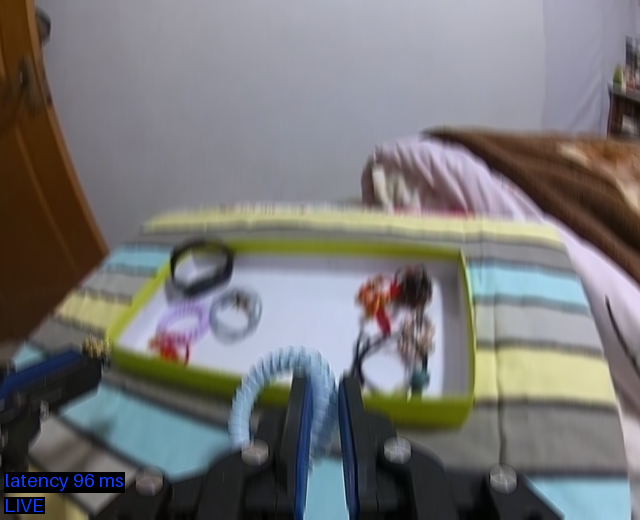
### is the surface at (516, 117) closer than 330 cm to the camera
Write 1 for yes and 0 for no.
1

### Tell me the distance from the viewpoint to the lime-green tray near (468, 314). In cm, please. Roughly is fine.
about 22 cm

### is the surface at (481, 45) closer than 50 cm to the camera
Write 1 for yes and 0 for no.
0

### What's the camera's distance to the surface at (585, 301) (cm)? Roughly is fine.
about 24 cm

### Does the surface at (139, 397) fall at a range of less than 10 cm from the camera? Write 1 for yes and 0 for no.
0

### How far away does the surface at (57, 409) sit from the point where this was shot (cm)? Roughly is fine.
about 12 cm

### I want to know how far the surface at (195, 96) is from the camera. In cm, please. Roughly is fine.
about 109 cm

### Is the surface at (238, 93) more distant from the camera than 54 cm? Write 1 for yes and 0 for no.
1

